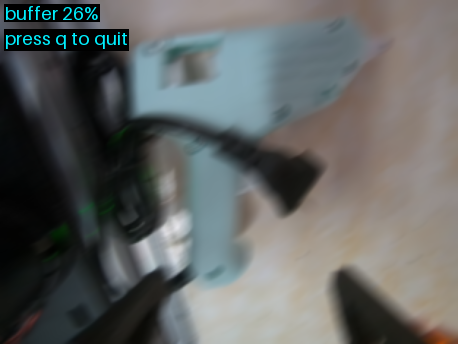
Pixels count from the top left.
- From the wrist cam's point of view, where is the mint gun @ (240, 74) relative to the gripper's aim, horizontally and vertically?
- Aiming the tool tip at the mint gun @ (240, 74) without moving forward requires 0.004 m left and 0.085 m up.
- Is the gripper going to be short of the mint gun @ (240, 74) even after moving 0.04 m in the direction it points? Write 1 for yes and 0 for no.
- 0
